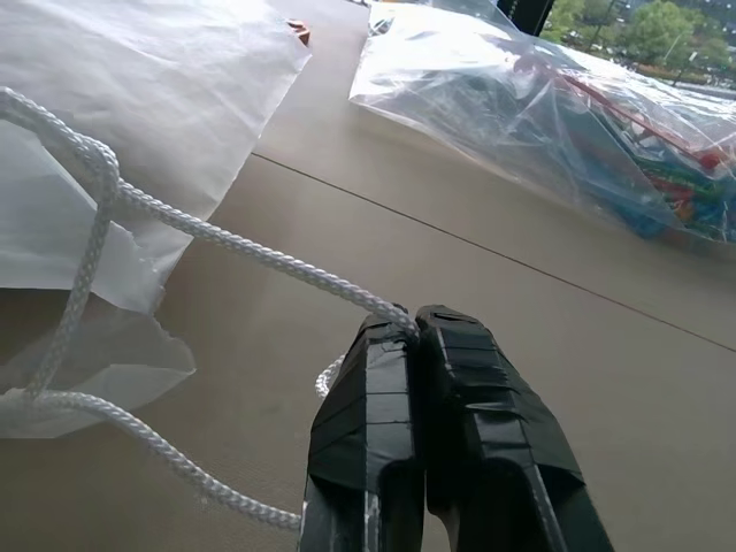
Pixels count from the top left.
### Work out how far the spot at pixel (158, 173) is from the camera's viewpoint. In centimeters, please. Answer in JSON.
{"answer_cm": 14.9}

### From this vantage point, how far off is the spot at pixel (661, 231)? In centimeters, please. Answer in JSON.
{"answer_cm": 34.6}

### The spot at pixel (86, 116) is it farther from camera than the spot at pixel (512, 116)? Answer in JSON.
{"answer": false}

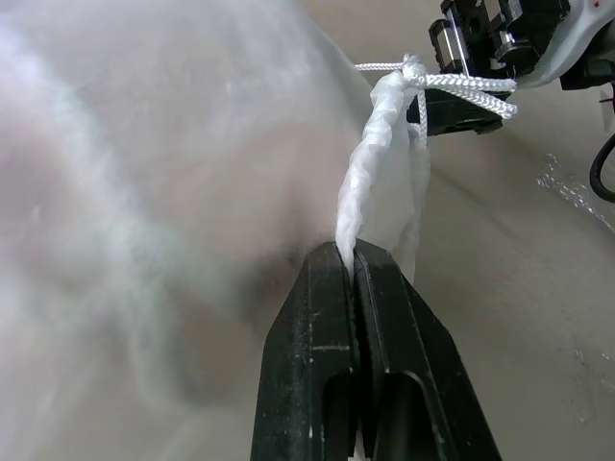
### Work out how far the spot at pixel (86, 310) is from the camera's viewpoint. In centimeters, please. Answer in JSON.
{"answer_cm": 7.2}

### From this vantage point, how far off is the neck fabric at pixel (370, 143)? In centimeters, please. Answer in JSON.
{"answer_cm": 9.7}

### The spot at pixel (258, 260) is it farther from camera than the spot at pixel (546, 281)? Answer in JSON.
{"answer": false}

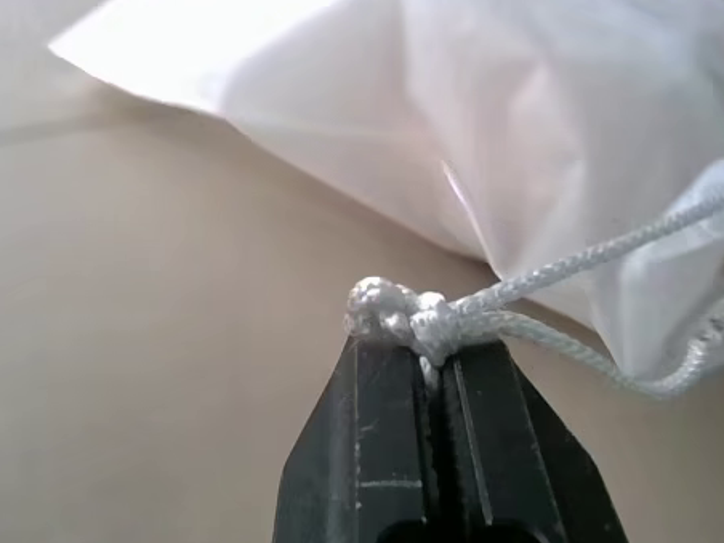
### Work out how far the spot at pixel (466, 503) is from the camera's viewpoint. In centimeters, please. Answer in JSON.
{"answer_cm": 5.9}

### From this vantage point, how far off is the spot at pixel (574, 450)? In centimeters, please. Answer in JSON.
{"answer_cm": 6.6}

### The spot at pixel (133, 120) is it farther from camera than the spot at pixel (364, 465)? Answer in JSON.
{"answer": true}

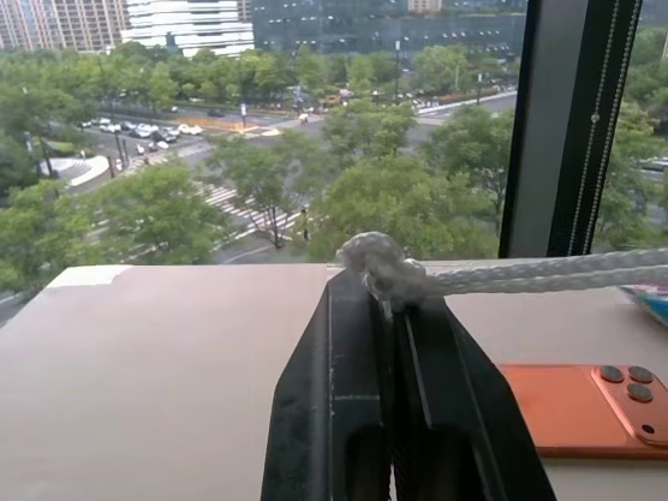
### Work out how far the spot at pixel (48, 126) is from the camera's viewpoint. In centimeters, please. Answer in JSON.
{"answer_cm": 99.9}

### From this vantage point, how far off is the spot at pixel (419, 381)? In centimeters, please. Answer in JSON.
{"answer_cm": 6.6}

